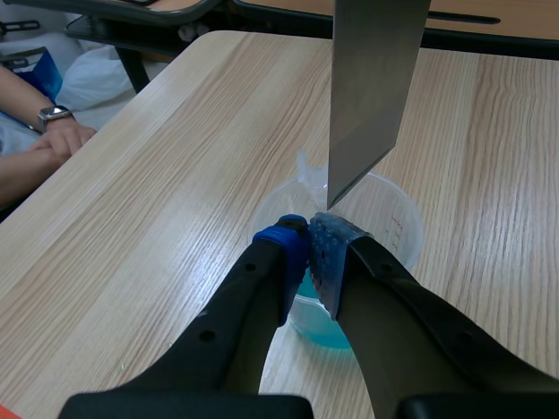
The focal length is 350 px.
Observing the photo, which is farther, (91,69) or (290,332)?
(91,69)

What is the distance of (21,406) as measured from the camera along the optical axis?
23.5cm

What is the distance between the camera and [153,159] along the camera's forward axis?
0.380 m

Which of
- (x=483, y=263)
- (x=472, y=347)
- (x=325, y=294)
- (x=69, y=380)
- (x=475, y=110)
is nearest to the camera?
(x=472, y=347)

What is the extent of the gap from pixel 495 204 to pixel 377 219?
0.459 feet

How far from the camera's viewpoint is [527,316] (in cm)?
23.6

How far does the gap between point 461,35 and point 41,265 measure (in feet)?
1.829

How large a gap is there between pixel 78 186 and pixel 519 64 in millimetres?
522

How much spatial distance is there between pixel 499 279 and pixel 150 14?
0.816m

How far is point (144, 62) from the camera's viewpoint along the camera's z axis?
136.8 cm

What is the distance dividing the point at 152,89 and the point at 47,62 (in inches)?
65.61

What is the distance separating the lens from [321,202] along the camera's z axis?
23.8 cm

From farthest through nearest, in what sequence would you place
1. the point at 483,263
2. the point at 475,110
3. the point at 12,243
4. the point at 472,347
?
the point at 475,110 → the point at 12,243 → the point at 483,263 → the point at 472,347

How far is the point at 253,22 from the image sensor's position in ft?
2.176

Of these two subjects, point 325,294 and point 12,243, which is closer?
point 325,294

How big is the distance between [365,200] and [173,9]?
2.364ft

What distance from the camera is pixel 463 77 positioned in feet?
1.351

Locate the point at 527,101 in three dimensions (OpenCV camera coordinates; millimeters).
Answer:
(265, -116, 373)

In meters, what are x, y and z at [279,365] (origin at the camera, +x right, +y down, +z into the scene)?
(0.000, 0.105, 0.234)

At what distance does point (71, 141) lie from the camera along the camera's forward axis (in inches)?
22.84

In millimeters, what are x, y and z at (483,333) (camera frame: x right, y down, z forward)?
(39, 24, 67)

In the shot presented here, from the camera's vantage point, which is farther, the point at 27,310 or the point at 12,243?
the point at 12,243

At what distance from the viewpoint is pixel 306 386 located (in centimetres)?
22.4
